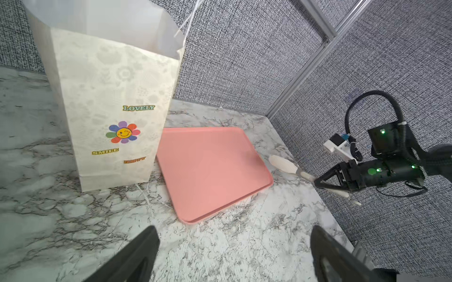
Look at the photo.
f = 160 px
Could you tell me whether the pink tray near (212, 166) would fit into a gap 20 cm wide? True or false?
False.
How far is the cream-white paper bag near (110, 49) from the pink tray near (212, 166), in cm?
~37.0 cm.
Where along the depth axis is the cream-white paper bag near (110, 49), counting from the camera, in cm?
~16.0 cm.
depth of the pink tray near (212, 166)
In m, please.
~0.491 m.
